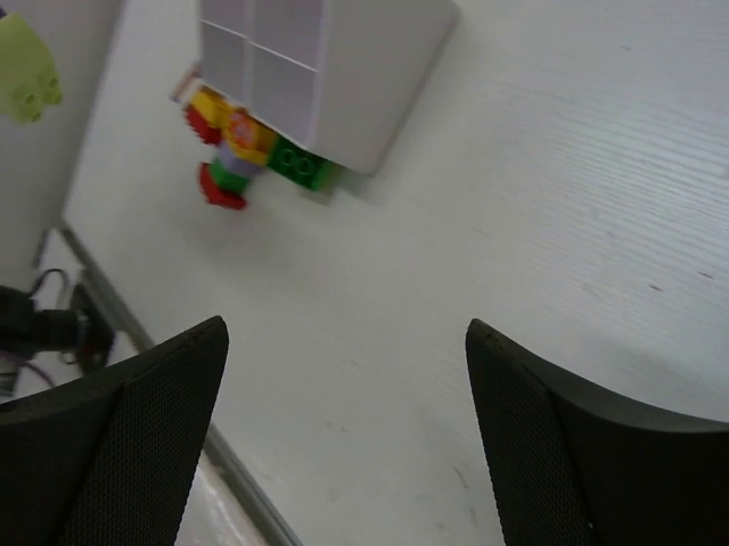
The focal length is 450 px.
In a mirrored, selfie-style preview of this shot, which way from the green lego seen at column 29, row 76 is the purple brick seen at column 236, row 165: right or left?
left
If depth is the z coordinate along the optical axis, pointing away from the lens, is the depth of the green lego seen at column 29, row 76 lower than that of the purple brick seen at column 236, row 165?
yes
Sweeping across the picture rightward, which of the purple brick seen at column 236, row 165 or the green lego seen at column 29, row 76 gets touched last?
the purple brick
